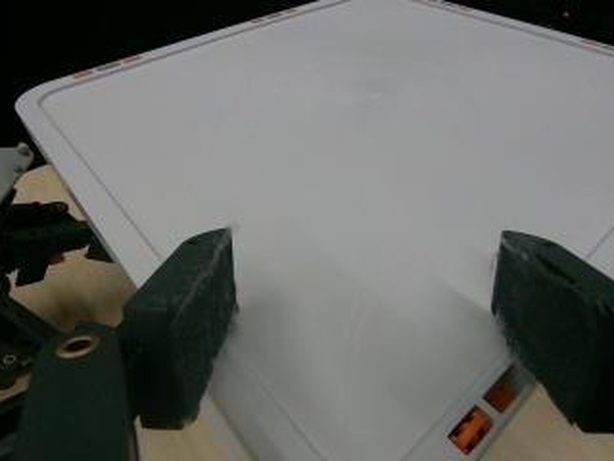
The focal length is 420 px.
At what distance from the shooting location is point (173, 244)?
0.124 metres

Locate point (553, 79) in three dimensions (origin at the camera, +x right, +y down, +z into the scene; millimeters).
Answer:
(126, -77, 205)

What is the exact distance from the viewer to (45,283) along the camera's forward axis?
0.344 m

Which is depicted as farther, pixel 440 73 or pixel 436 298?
pixel 440 73

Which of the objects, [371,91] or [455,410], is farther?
[371,91]

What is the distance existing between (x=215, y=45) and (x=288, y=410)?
0.733 feet

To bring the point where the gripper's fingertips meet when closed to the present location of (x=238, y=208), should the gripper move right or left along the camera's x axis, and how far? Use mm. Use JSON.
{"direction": "left", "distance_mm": 37}

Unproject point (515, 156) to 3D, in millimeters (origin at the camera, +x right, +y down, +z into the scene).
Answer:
(84, -30, 164)

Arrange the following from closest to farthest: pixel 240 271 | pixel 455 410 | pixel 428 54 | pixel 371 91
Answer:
pixel 455 410, pixel 240 271, pixel 371 91, pixel 428 54

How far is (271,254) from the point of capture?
0.392ft

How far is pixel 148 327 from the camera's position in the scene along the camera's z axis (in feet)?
0.217

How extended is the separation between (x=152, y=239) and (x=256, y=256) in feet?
0.109

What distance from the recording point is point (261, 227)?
132mm

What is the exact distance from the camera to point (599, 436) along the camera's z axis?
23.8 cm

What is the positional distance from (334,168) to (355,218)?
3.5 centimetres

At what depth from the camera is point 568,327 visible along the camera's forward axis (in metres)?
0.069

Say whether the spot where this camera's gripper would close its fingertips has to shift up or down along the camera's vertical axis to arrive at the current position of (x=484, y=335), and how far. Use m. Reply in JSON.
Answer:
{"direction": "down", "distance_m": 0.017}

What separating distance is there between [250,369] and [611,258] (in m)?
0.099

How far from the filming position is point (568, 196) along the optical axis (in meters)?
0.140

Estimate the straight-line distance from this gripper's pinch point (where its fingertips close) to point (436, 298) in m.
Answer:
0.023

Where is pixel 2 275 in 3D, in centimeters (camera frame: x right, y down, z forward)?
(-17.7, 2.6, 25.0)

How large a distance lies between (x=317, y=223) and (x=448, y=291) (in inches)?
1.85

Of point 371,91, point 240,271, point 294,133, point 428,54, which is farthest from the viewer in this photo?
point 428,54

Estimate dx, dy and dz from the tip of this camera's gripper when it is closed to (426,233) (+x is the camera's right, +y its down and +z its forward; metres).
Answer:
(0.023, -0.005, 0.015)

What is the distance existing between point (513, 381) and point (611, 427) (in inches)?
0.83

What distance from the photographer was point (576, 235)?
0.397 ft
